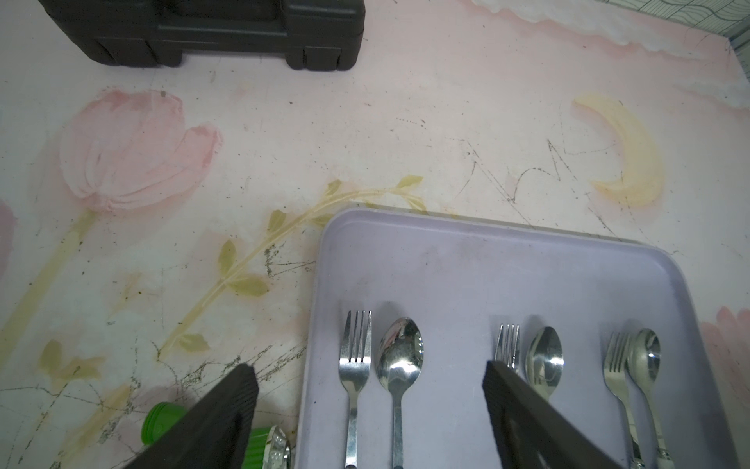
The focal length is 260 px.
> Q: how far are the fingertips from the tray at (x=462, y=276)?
16.6 centimetres
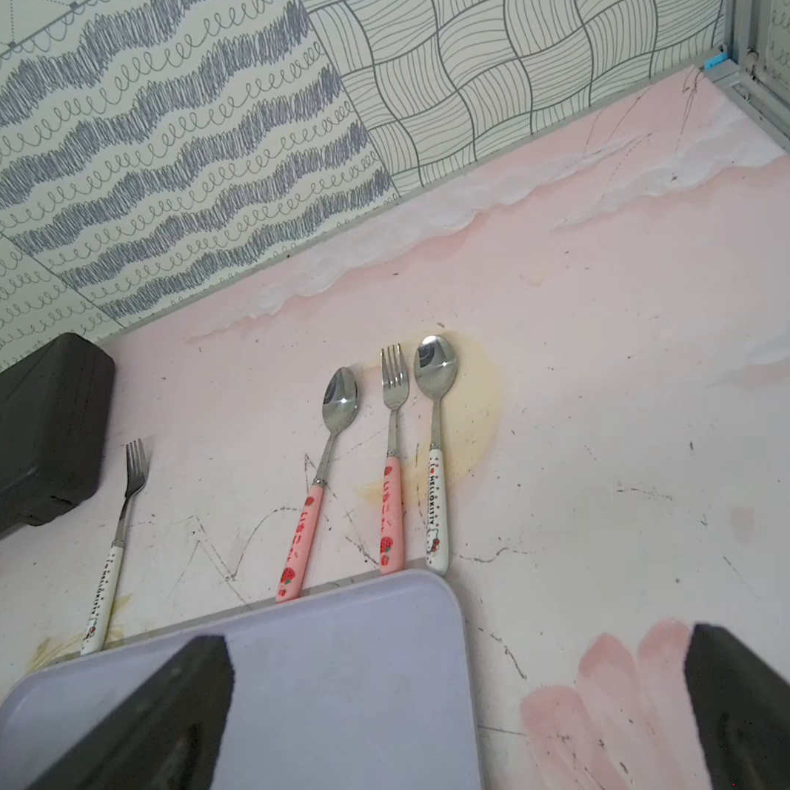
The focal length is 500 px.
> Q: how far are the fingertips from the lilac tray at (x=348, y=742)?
25.0 centimetres
